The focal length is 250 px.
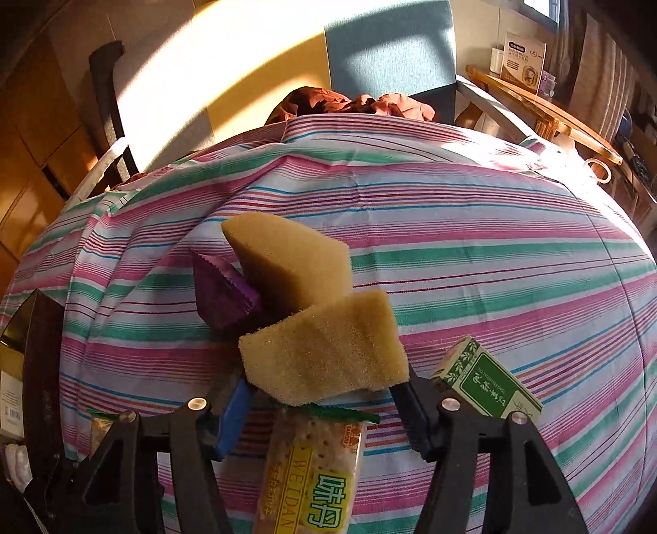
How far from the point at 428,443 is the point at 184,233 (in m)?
0.25

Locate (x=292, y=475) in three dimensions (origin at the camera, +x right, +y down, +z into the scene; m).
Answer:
(-0.016, 0.095, 0.101)

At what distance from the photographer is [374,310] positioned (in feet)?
0.30

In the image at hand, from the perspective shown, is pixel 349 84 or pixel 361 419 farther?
pixel 349 84

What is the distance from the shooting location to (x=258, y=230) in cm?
12.9

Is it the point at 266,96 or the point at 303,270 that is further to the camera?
the point at 266,96

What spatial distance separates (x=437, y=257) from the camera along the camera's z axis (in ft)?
0.58

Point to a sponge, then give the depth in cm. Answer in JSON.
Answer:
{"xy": [324, 362], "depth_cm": 9.4}

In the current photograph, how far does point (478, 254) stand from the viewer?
174 millimetres

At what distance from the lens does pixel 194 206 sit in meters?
0.22

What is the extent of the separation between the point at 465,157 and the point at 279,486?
0.38 metres

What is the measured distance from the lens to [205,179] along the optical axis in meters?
0.21

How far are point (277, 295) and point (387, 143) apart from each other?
21.3 centimetres

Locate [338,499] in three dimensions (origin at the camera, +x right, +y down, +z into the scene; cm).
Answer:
(0.8, 10.4, 9.1)

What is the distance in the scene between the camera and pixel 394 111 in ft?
1.02

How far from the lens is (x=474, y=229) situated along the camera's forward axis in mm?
186

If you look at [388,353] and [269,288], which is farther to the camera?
[269,288]

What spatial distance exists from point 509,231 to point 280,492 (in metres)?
0.26
